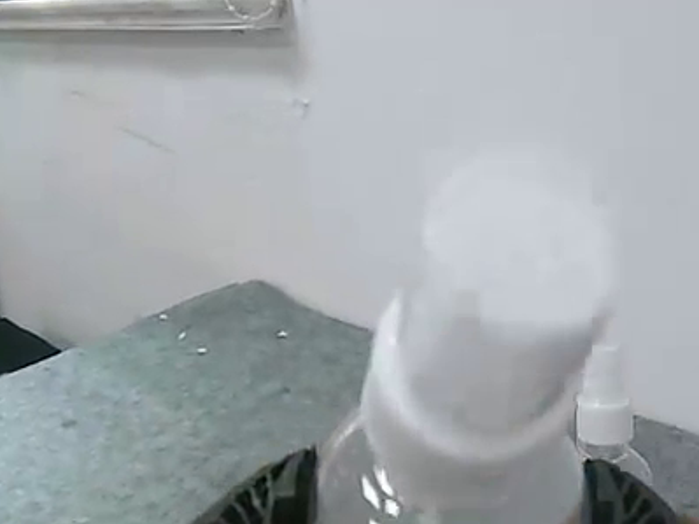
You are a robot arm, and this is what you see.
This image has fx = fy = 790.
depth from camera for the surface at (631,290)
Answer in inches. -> 18.8 inches
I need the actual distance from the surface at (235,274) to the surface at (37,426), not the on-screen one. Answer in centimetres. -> 26.3 centimetres
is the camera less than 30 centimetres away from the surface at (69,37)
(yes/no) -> no
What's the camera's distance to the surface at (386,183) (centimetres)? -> 59.1 centimetres
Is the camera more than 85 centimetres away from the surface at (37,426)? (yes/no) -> no
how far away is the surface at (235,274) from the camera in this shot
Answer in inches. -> 30.7 inches
